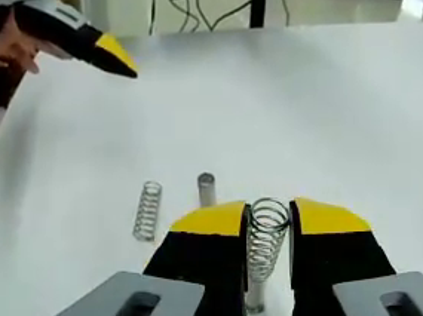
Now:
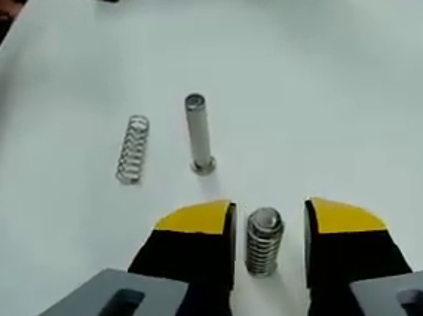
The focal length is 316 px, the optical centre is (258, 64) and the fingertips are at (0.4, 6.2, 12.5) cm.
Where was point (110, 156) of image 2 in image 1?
[126, 217]
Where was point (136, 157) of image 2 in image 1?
[150, 218]
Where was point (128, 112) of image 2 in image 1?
[141, 176]
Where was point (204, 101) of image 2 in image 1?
[213, 179]
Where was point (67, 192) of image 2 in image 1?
[87, 244]
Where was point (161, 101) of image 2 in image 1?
[171, 167]
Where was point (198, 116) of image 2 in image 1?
[208, 193]
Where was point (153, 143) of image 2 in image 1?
[164, 206]
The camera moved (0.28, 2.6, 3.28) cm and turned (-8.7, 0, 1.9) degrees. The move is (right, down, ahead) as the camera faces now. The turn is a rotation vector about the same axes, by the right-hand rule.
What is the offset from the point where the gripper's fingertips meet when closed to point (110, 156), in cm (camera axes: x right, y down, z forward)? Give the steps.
In image 1: (126, 217)
Lens distortion: too large to triangulate
Estimated depth: about 20.1 cm
Right of the camera: about -10.6 cm
Down from the camera: about 6.6 cm
Offset = (right, down, depth) - fingertips = (-10.6, 6.6, 20.1) - (0.4, 6.2, 12.5) = (-11.0, 0.4, 7.6) cm
Between the fingers? no
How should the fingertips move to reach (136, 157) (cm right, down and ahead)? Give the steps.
In image 1: (150, 218)
Lens distortion: too large to triangulate
Estimated depth: about 19.9 cm
Right of the camera: about -8.4 cm
Down from the camera: about 6.5 cm
Offset = (right, down, depth) - fingertips = (-8.4, 6.5, 19.9) - (0.4, 6.2, 12.5) = (-8.8, 0.3, 7.4) cm
Between the fingers? no
